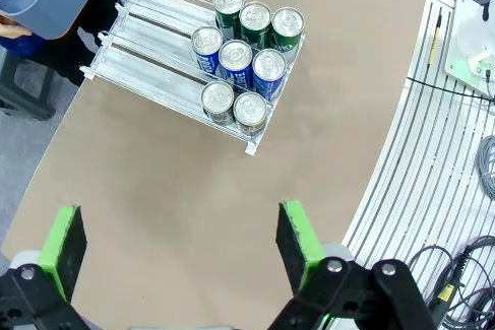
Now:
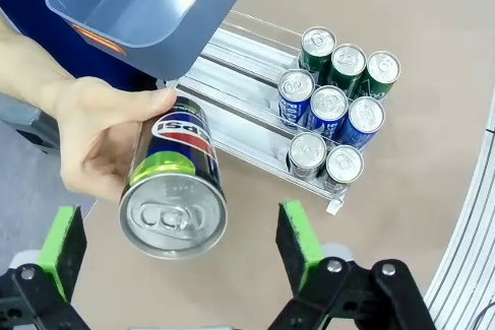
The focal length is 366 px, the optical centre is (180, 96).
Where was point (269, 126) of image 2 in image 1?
[192, 77]
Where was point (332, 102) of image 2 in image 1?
[239, 54]
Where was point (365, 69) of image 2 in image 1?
[270, 24]
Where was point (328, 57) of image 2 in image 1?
[237, 14]
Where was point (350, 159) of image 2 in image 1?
[255, 104]
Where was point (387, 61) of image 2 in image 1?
[292, 16]
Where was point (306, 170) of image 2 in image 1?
[218, 115]
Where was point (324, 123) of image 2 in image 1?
[232, 73]
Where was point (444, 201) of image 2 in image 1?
[361, 145]
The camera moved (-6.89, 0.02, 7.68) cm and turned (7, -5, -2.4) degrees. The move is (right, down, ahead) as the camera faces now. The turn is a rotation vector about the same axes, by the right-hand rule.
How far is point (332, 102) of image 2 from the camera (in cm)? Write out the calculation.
Match in image 1: (239, 54)
Lens distortion: too large to triangulate
Depth by eye ≈ 47.0 cm
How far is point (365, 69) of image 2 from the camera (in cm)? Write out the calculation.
Match in image 1: (270, 24)
Lens distortion: too large to triangulate
Depth by eye ≈ 47.8 cm
